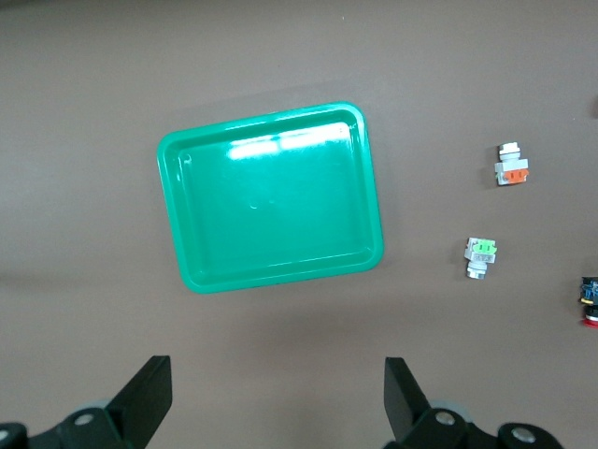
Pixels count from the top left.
fingertips to the green tray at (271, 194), forward component along the gripper's pointing direction only? In centimetres, please.
About 44.1 cm along the axis.
Where does the green tray lie vertically with respect to the gripper's line of approach, according to the wrist camera? In centimetres, please.
Should be 8.1 cm up.
Measure the sideways offset of the green tray from the jaws. In centimetres, please.
My estimate is 4.1 cm left.
